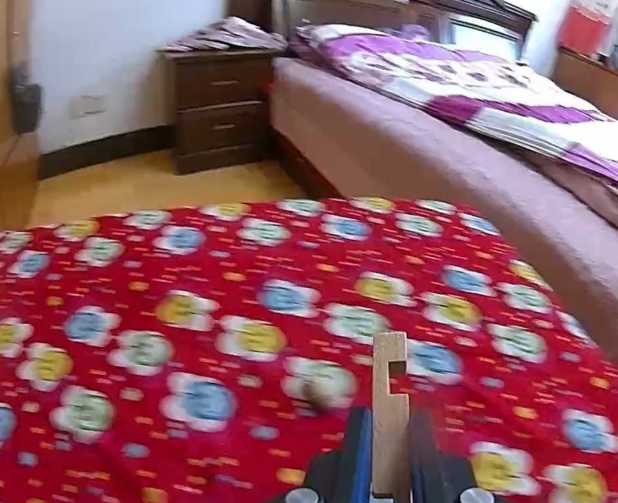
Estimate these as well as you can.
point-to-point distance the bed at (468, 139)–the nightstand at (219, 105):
1.0 m
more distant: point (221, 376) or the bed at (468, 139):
The bed at (468, 139)
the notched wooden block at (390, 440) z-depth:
0.1 m
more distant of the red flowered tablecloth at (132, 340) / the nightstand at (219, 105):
The nightstand
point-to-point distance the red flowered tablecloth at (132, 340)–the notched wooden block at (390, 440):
0.2 m
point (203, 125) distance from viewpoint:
1.6 m
